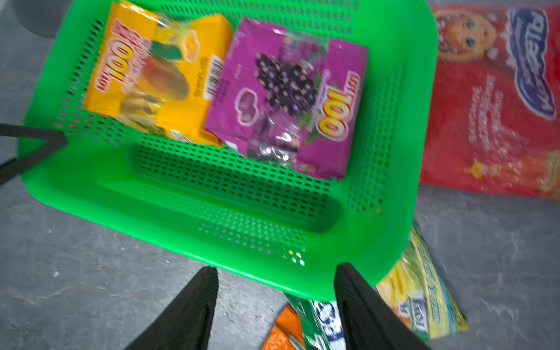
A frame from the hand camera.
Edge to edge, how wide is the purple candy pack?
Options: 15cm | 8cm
15cm
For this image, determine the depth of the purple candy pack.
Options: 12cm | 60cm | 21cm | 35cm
21cm
